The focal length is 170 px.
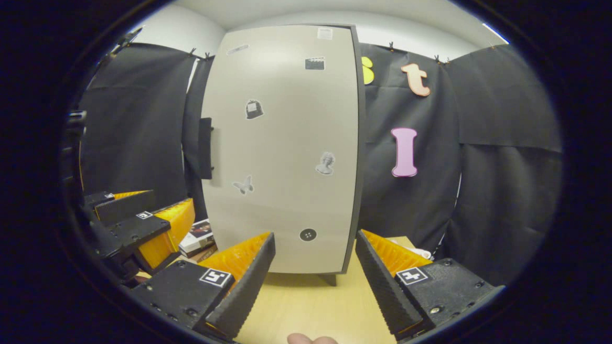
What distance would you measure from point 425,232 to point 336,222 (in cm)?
94.4

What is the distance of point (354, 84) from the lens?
333 millimetres

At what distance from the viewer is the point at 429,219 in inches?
33.58

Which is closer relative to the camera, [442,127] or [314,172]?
[314,172]

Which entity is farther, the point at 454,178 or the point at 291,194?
the point at 454,178

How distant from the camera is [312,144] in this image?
36.6cm

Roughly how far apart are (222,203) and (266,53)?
46.6cm

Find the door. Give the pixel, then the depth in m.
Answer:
(283, 145), 0.368 m

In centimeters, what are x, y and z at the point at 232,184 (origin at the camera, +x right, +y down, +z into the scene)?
(-18.3, 3.6, 38.7)

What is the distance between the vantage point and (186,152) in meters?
0.90

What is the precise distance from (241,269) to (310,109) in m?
0.35

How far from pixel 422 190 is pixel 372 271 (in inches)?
39.64

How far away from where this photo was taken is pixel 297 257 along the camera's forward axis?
425 millimetres

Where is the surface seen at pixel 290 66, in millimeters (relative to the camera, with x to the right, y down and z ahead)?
(-39, -292, 333)

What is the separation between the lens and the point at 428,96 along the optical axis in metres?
0.76

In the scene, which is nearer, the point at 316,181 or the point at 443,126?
the point at 316,181

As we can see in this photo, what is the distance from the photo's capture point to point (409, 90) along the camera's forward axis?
794 millimetres

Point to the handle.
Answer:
(205,148)

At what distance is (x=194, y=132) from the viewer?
874 millimetres
